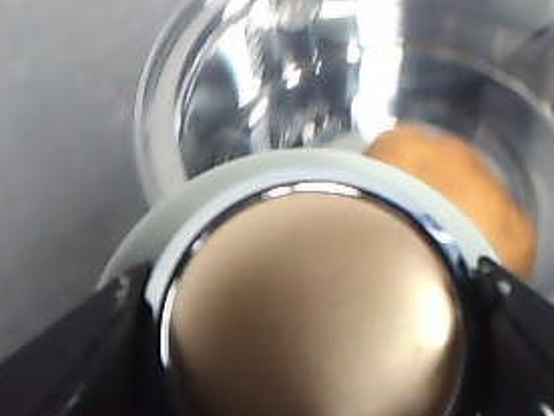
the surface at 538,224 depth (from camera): 15.3 inches.
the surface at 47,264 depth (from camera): 20.1 inches.
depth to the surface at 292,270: 4.4 inches.
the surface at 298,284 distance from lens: 4.4 inches.
